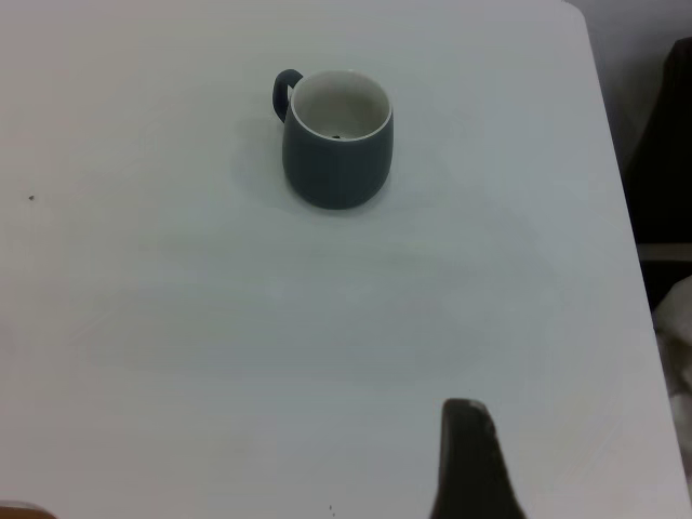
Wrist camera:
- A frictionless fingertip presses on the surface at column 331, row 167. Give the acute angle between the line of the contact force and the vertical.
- 83 deg.
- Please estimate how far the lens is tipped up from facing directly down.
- 29 deg.
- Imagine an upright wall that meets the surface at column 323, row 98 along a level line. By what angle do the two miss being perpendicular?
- 84 deg.
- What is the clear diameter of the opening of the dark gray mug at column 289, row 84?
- 72mm.
